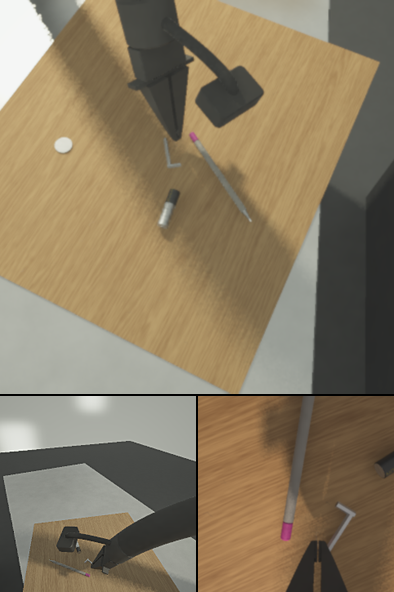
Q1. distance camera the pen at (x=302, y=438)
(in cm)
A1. 12.9 cm

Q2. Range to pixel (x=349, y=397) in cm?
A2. 13.3 cm

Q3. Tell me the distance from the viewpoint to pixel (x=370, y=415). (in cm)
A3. 13.5 cm

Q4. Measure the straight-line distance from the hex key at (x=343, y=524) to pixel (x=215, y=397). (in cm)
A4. 12.6 cm

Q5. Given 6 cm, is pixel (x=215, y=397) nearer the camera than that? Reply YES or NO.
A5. NO

